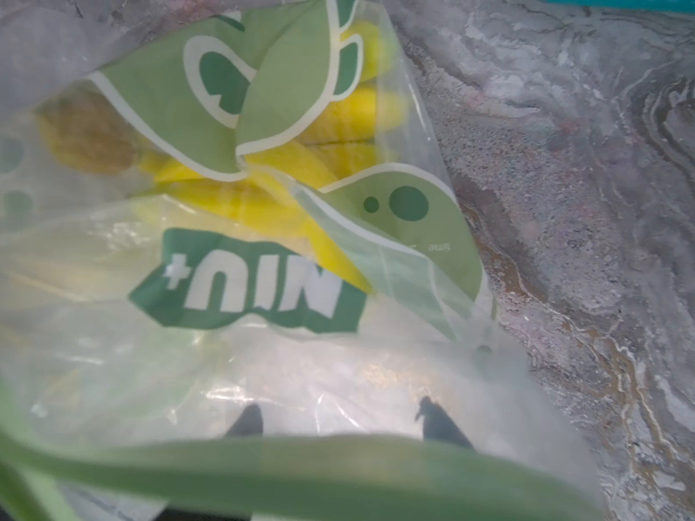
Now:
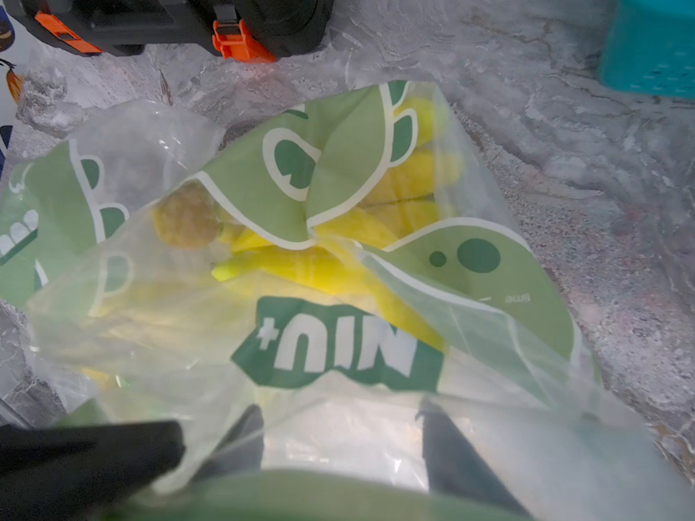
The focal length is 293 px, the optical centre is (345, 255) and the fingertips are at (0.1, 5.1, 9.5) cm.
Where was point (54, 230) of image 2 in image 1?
out of view
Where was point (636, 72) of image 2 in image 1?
out of view
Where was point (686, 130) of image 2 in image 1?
[613, 41]
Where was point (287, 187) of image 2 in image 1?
[216, 109]
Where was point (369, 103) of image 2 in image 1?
[313, 20]
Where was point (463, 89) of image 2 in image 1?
[404, 10]
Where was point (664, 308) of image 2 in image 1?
[595, 218]
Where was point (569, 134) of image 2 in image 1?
[507, 52]
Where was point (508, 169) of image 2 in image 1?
[450, 92]
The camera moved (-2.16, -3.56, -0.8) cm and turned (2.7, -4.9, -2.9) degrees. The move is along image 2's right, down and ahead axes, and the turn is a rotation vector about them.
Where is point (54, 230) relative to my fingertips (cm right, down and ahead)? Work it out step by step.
Same point in image 1: out of view, so can't triangulate
Estimated depth: about 22.1 cm
Right of the camera = (x - centre x) * depth / focal length = (54 - 345) * 22.1 / 293 = -21.9 cm
Down from the camera = (y - centre y) * depth / focal length = (230 - 255) * 22.1 / 293 = -1.9 cm
From the fingertips = (right, down, depth) - fingertips = (-21.9, -1.9, 22.1) - (0.1, 5.1, 9.5) = (-22.0, -7.0, 12.6) cm
Is that point where the fingertips would close? no
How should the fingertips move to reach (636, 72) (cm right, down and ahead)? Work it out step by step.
Same point in image 1: out of view, so can't triangulate
Estimated depth: about 17.2 cm
Right of the camera: about 17.2 cm
Down from the camera: about -10.1 cm
From the fingertips = (right, down, depth) - fingertips = (17.2, -10.1, 17.2) - (0.1, 5.1, 9.5) = (17.1, -15.2, 7.7) cm
Is that point where the fingertips would close? no
